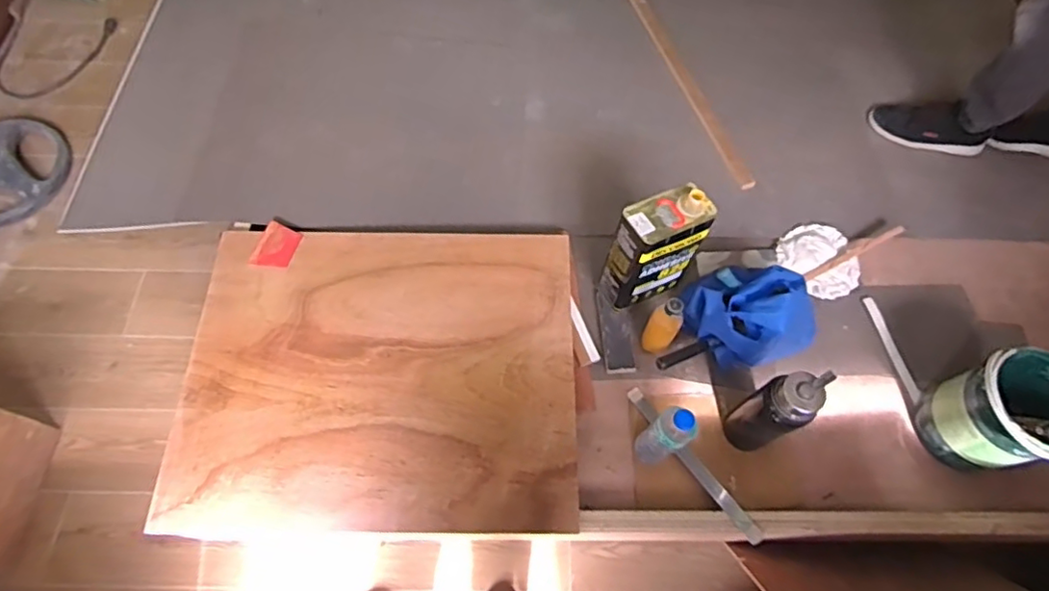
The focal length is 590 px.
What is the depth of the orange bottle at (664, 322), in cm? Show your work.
Endpoints: (679, 298), (648, 353)
True span ~ 11.7 cm
Span in the image = sqrt((679 - 648)**2 + (353 - 298)**2) = 63 px
Distance = focal length * true span / span in the image = 590 * 11.7 / 63 = 109.6 cm
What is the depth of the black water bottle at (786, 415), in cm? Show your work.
Endpoints: (723, 432), (836, 378)
True span ~ 21.2 cm
Span in the image = sqrt((836 - 723)**2 + (432 - 378)**2) = 125 px
Distance = focal length * true span / span in the image = 590 * 21.2 / 125 = 100.1 cm
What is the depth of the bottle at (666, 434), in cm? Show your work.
Endpoints: (634, 453), (695, 416)
True span ~ 12.1 cm
Span in the image = sqrt((695 - 634)**2 + (453 - 416)**2) = 71 px
Distance = focal length * true span / span in the image = 590 * 12.1 / 71 = 100.5 cm
